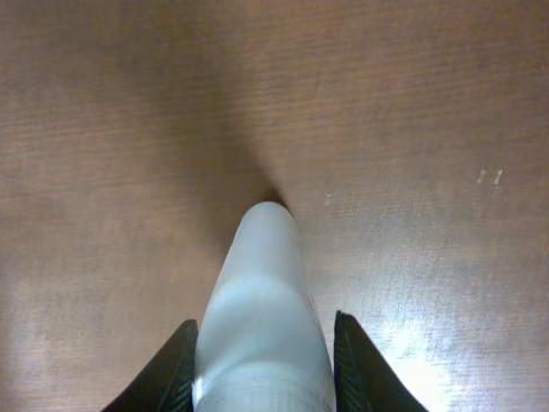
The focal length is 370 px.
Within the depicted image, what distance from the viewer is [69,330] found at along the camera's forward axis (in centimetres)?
18.1

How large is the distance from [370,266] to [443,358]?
0.196ft

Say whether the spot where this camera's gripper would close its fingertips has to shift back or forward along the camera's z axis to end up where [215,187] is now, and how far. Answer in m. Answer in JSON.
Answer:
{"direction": "forward", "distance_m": 0.069}

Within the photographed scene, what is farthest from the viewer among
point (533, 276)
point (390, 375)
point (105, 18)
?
point (533, 276)

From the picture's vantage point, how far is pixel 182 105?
0.156 metres

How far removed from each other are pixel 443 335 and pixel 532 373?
0.047 metres

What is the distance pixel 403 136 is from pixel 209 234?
0.307 ft

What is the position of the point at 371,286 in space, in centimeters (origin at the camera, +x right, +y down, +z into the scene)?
(4.4, 3.7, 17.4)

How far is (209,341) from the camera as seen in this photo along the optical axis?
86 millimetres

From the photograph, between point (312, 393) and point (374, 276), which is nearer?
point (312, 393)

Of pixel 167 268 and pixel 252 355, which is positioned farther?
pixel 167 268

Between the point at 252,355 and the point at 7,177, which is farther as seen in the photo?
the point at 7,177

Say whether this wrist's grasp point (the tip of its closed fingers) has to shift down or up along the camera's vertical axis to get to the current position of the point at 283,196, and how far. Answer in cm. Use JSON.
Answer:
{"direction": "up", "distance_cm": 3.9}

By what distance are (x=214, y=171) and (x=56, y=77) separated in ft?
0.261

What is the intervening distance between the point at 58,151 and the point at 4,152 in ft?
0.088

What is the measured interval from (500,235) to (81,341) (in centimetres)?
20.5

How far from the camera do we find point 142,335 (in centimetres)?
18.1

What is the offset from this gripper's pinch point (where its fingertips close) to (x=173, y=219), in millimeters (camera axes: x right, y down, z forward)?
(-39, -28, 73)

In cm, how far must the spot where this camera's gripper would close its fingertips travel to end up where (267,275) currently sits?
1.8

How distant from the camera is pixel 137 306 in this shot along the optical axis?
0.582ft

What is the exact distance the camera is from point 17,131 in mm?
158

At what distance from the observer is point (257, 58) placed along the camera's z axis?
0.152 m

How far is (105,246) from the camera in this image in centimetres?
17.0

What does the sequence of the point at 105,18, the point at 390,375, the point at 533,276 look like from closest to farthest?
the point at 390,375 < the point at 105,18 < the point at 533,276

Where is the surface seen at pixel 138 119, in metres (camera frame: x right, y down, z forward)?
(-0.059, -0.038, 0.157)

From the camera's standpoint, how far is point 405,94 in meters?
0.155

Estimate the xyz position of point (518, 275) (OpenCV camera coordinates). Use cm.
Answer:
(10.8, 3.1, 17.2)
